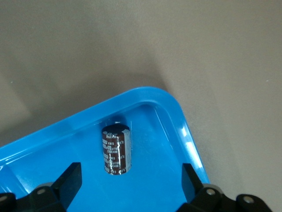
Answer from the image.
Test item: indicate whether the capacitor at (116,149) is located left or right of the gripper. Answer: Left.
How far must the end effector move forward until its tips are level with the capacitor at (116,149)? Answer: Approximately 0.6 cm.
Find the gripper-frame vertical offset from the pointing axis to the capacitor at (116,149). Answer: Up: 2.0 cm.
